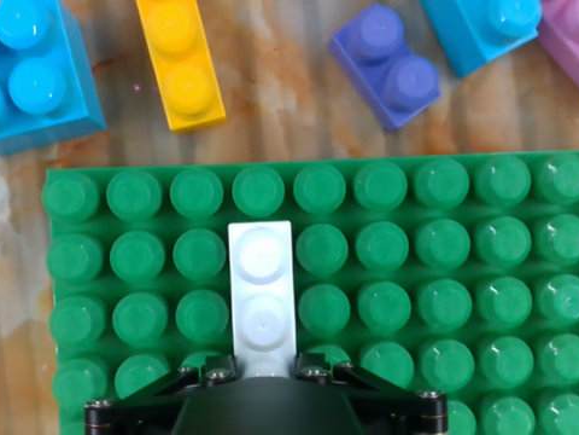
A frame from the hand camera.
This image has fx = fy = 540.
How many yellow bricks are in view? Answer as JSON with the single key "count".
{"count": 1}

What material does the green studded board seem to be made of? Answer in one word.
Plastic

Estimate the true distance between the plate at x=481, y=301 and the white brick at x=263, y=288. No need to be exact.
approximately 10 centimeters

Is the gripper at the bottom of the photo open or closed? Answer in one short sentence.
The gripper looks open, with its two sides spread apart.

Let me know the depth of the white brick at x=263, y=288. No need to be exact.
approximately 18 centimeters

